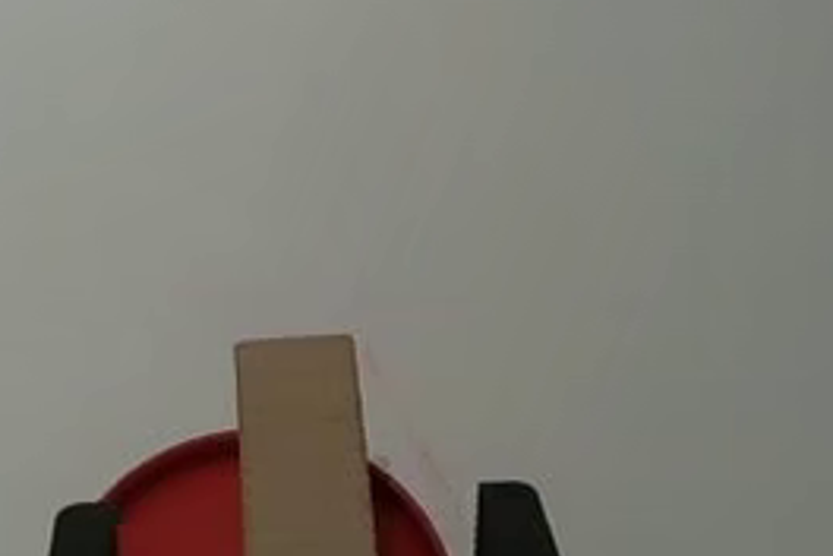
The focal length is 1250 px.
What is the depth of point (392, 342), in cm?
24.0
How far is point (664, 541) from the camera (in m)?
0.213
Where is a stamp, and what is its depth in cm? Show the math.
Pixel: (301, 516)
Edge pixels: (245, 525), (374, 517)
Size in the image = sqrt((374 - 245)**2 + (525 - 517)**2) = 129 px
Actual size ~ 1.8 cm
Depth = focal length * actual size / size in the image = 1250 * 1.8 / 129 = 17.4 cm
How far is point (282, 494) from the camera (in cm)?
17.0
